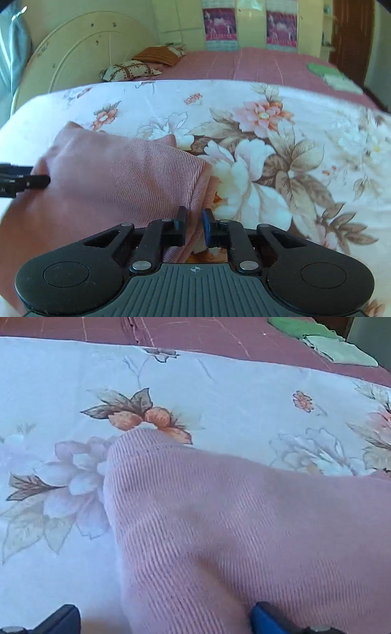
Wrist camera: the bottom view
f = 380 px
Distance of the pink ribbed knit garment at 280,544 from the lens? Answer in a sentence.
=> It's about 15.6 cm away.
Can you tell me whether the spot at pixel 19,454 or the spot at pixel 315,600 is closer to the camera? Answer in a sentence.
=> The spot at pixel 315,600 is closest.
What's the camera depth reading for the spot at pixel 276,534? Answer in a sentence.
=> The depth is 16.0 cm.
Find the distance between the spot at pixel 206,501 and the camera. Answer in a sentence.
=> That's 16.1 cm.
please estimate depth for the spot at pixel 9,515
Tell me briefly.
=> Roughly 18.1 cm.
